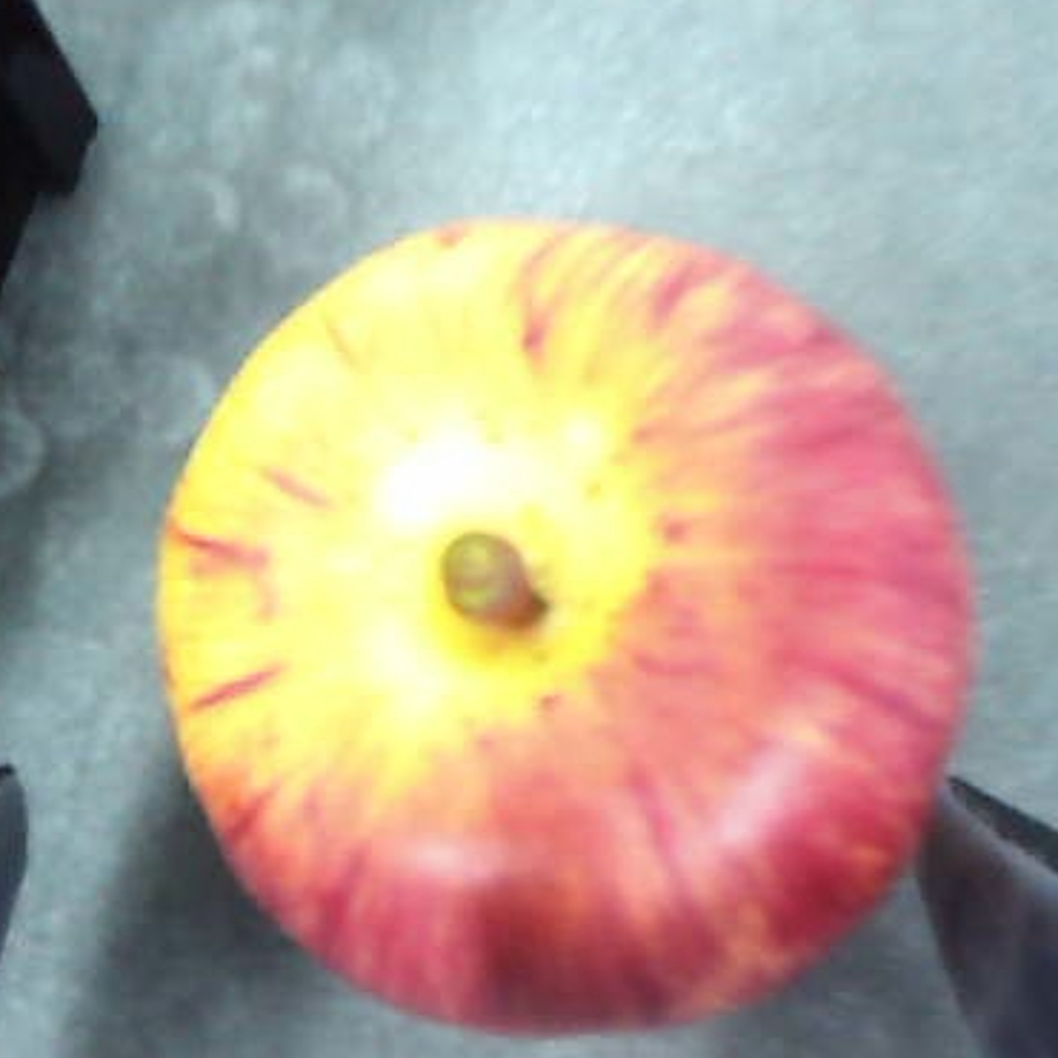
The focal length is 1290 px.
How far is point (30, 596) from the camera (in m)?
0.170
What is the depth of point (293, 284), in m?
0.184
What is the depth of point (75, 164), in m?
0.191
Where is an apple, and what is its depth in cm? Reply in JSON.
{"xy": [567, 621], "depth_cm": 9.9}
